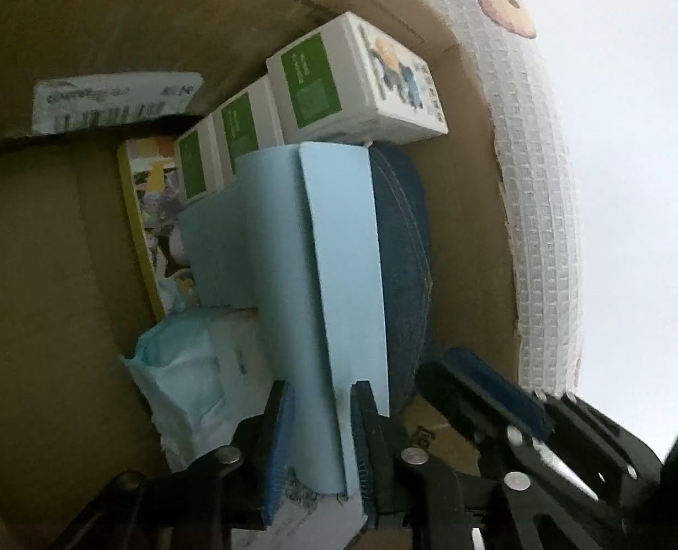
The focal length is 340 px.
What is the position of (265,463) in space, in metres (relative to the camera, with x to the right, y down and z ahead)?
(-0.018, 0.045, 0.072)

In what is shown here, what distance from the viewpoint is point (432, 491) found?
0.198ft

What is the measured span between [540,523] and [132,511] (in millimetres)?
93

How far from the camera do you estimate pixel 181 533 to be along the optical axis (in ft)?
0.156

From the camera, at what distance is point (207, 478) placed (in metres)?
0.065

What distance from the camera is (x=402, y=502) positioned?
0.208ft

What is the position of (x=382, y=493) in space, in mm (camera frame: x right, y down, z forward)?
(10, 50, 66)

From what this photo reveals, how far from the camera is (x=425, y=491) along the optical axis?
0.061 m

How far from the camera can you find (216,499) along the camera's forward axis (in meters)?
0.058

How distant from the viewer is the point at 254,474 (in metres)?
0.069

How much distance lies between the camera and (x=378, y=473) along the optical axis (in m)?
0.072

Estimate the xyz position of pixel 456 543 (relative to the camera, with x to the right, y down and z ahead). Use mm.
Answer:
(22, 49, 46)

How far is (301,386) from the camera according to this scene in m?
0.113
